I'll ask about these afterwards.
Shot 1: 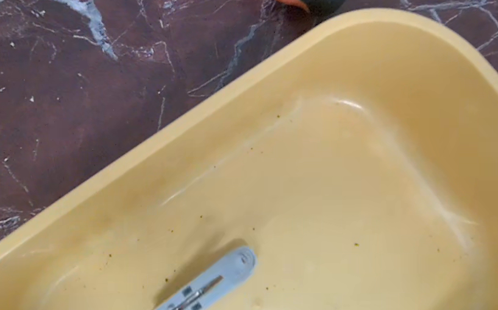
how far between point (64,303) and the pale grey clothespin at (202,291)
6.9 centimeters
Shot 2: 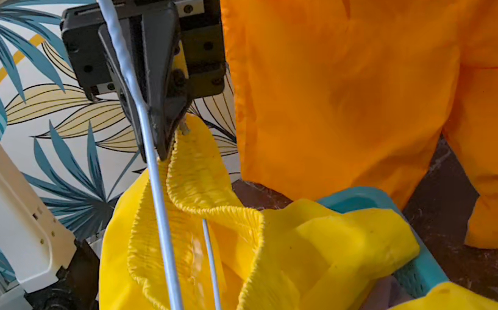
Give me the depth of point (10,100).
66.8 centimeters
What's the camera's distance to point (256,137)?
61.6 centimeters
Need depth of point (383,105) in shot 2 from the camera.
50.1 centimeters
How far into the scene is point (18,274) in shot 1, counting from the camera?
16.4 centimeters
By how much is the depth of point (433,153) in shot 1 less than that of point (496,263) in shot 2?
21.4 centimeters
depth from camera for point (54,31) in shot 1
21.6 centimeters
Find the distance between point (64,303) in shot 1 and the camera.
19.2 centimeters
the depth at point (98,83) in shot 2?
26.2 centimeters
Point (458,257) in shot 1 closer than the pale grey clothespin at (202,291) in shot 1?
no
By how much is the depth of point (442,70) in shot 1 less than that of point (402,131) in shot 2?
28.6 centimeters
